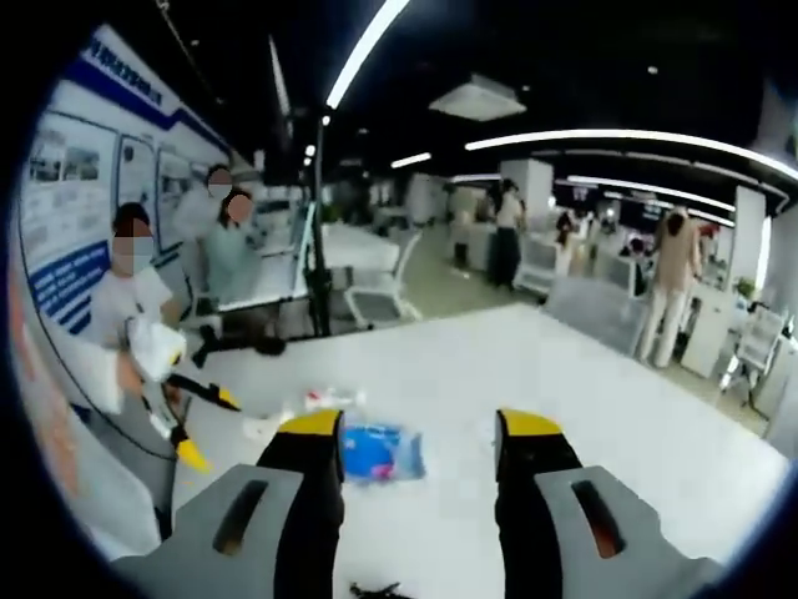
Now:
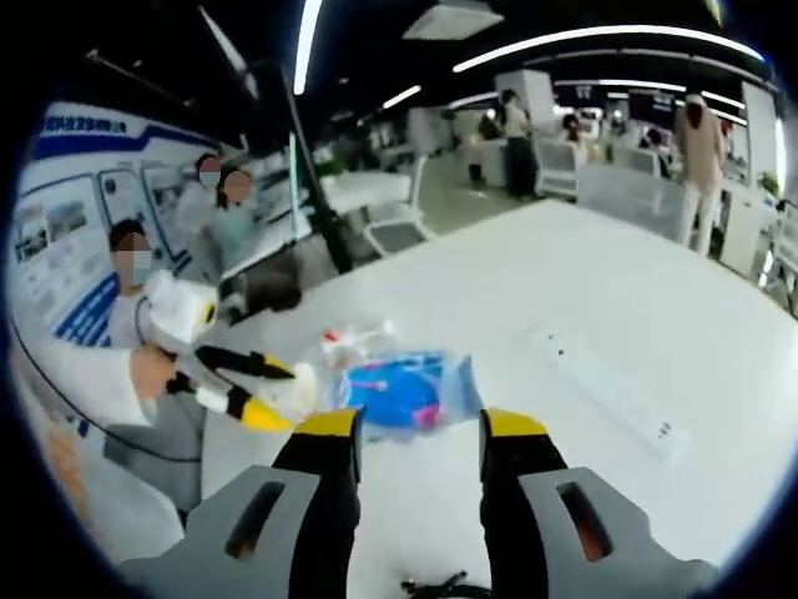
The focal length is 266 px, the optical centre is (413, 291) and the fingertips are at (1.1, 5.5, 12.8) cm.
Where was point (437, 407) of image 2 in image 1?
[391, 466]
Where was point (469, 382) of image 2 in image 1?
[419, 453]
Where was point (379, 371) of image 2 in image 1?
[349, 432]
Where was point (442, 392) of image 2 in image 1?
[396, 456]
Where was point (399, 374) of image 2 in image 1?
[364, 438]
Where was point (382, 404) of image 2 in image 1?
[349, 457]
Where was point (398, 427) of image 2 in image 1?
[360, 475]
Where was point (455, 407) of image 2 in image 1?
[405, 469]
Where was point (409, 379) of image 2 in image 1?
[372, 443]
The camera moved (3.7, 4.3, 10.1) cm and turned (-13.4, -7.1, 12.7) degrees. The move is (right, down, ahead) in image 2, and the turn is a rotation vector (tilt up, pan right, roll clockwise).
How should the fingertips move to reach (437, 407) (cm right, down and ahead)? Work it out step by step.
Match in image 1: (391, 466)
Lens distortion: too large to triangulate
Depth by eye ≈ 28.4 cm
Right of the camera ≈ 2.7 cm
Down from the camera ≈ 13.4 cm
From the fingertips = (right, down, depth) − fingertips = (2.7, 13.4, 28.4) − (1.1, 5.5, 12.8) = (1.6, 7.9, 15.6) cm
Would closing now pinch that exact spot? no
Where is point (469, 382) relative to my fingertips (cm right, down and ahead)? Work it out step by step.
Match in image 1: (419, 453)
Lens distortion: too large to triangulate
Depth by eye ≈ 30.0 cm
Right of the camera ≈ 6.7 cm
Down from the camera ≈ 10.9 cm
From the fingertips = (right, down, depth) − fingertips = (6.7, 10.9, 30.0) − (1.1, 5.5, 12.8) = (5.6, 5.4, 17.2) cm
Would closing now pinch that exact spot? no
